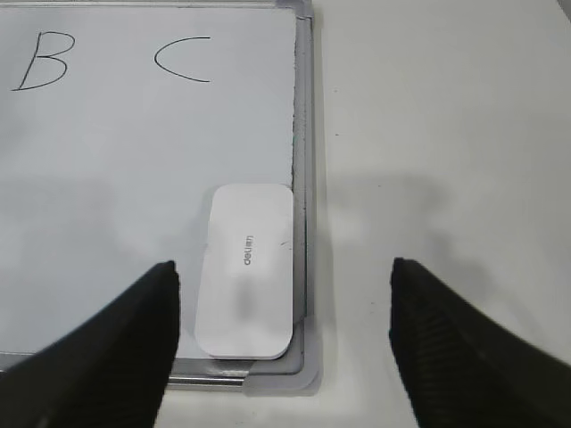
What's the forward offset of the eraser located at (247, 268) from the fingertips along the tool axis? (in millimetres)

149 mm.

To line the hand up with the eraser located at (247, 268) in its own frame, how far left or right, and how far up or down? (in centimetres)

The in-plane displacement from the gripper axis to the eraser located at (247, 268) amounts to 2 cm to the left and 9 cm down.

